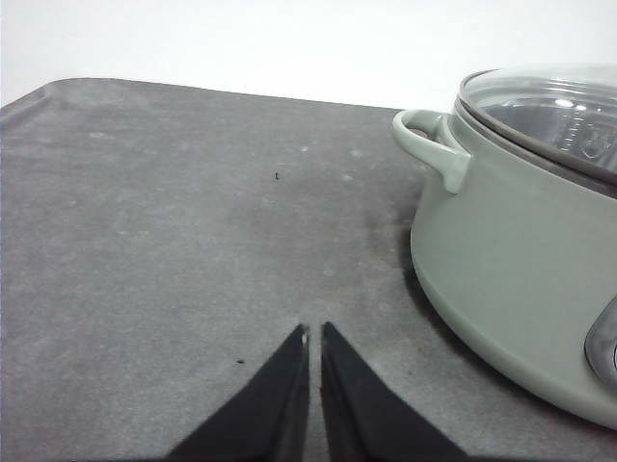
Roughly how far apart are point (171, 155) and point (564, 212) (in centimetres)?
40.3

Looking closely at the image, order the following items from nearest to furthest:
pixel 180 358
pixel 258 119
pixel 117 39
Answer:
pixel 180 358
pixel 258 119
pixel 117 39

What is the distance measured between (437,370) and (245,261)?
16.0 centimetres

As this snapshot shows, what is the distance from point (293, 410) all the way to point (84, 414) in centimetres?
19.0

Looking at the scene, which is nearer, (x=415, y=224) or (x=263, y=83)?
(x=415, y=224)

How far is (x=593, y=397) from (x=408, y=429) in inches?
7.83

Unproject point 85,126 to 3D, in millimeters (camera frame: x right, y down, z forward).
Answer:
(-280, -123, 523)

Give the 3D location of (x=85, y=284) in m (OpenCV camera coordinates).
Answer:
(-0.160, 0.037, 0.298)

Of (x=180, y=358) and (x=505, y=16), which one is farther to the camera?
(x=505, y=16)

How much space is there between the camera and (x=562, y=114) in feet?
1.132

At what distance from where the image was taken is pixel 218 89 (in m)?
0.701

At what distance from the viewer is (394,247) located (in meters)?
0.377

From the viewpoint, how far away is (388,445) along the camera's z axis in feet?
0.200

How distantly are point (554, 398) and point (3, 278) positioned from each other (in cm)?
34.6

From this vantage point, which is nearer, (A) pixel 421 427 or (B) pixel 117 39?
(A) pixel 421 427

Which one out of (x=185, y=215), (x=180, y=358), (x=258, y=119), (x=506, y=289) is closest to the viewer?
(x=506, y=289)

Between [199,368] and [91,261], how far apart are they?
131 mm

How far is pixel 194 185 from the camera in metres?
0.432

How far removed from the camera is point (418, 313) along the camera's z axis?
310 millimetres

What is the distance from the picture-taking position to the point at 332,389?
0.089 metres

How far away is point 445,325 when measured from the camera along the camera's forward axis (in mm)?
302

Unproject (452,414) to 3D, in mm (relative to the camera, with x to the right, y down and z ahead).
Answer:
(73, 102, 244)

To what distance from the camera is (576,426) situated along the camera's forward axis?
245 mm
